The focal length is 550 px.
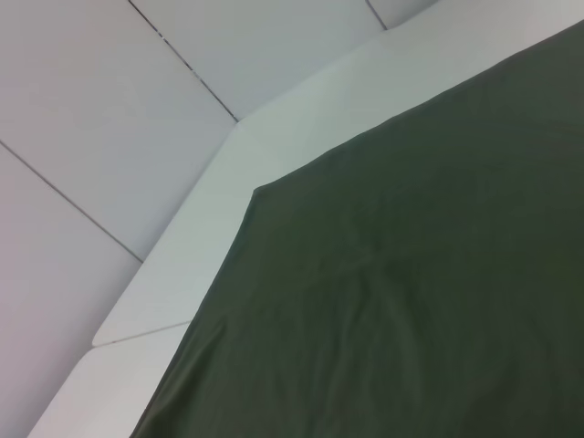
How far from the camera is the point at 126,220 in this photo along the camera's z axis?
3.119 ft

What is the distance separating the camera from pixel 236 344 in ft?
1.779

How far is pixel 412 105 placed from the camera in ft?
2.160

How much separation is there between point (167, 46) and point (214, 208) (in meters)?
0.373

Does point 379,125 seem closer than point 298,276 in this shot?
No

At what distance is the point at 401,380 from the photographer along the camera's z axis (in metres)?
0.369

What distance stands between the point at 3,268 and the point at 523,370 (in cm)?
73.1

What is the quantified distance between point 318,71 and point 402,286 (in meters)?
0.660

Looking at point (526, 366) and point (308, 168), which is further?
point (308, 168)

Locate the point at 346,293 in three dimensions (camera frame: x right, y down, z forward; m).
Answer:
(0.042, 0.063, 0.479)

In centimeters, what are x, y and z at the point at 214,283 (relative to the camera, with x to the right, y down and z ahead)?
(-10.2, 7.7, 67.7)

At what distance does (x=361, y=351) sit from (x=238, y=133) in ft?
2.464

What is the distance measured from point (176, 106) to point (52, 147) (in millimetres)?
258

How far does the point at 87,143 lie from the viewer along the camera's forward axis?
923 millimetres

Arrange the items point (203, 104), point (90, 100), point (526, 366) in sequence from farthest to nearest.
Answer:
1. point (203, 104)
2. point (90, 100)
3. point (526, 366)

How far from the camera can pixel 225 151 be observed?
42.24 inches

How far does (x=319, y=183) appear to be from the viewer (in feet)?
2.225

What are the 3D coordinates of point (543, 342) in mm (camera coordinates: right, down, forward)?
(140, 70, 318)

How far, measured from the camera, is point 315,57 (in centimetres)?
98.8

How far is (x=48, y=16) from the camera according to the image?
35.38 inches

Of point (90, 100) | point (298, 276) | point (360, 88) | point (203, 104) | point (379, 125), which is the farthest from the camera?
point (203, 104)

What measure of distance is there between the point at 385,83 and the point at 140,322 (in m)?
0.468

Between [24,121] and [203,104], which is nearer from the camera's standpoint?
[24,121]
